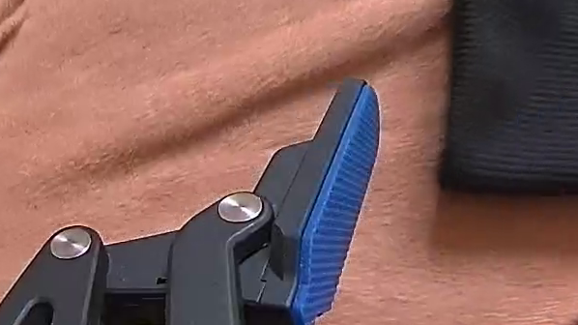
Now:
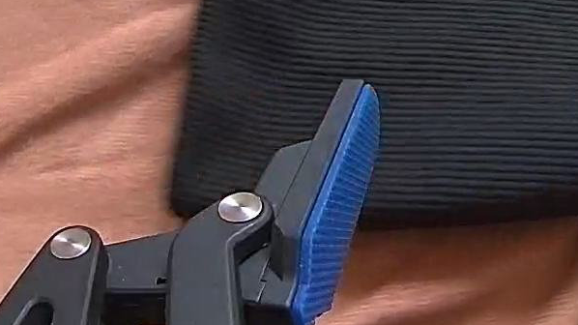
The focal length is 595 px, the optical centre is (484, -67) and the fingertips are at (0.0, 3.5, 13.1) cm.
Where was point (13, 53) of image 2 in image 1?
[220, 24]
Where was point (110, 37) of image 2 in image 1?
[349, 10]
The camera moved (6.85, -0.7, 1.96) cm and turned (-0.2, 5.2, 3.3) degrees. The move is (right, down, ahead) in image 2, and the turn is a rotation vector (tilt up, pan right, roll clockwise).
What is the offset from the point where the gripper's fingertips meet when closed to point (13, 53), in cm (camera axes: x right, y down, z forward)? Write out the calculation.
Same point in image 1: (220, 24)
Lens distortion: too large to triangulate
Estimated depth ≈ 16.8 cm
Right of the camera ≈ -17.8 cm
Down from the camera ≈ 4.5 cm
Offset = (right, down, depth) - fingertips = (-17.8, 4.5, 16.8) - (0.0, 3.5, 13.1) = (-17.8, 1.0, 3.7) cm
Is that point where the fingertips would close? no
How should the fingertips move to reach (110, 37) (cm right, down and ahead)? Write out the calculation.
Same point in image 1: (349, 10)
Lens distortion: too large to triangulate
Estimated depth ≈ 17.9 cm
Right of the camera ≈ -13.3 cm
Down from the camera ≈ 3.7 cm
Offset = (right, down, depth) - fingertips = (-13.3, 3.7, 17.9) - (0.0, 3.5, 13.1) = (-13.3, 0.2, 4.8) cm
Is that point where the fingertips would close? no
